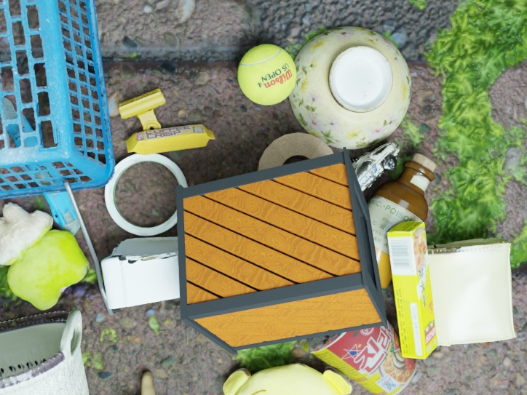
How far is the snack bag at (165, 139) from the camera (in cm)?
75.1
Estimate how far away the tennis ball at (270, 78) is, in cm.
74.2
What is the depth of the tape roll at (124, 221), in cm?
76.2
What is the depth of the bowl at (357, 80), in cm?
75.4
